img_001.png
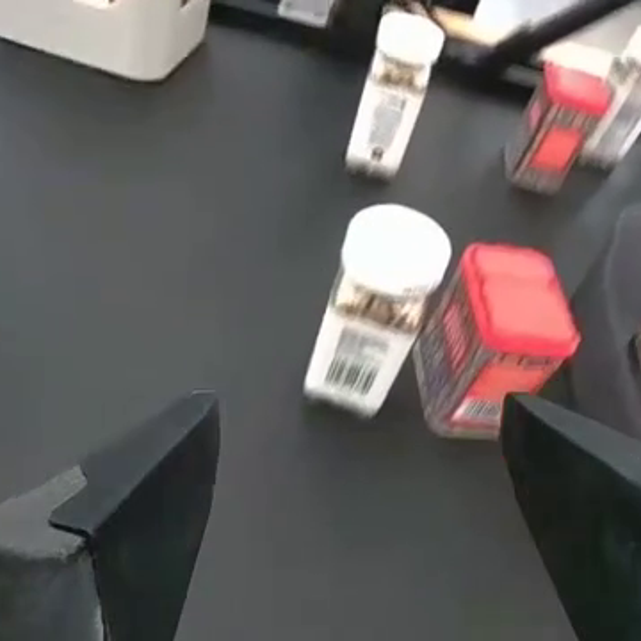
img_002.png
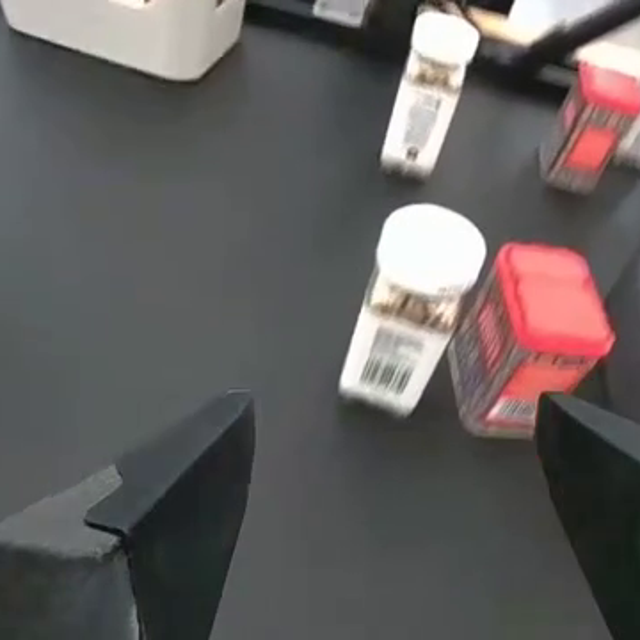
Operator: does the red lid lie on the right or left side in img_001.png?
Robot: right
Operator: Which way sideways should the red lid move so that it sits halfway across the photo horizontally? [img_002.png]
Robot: left
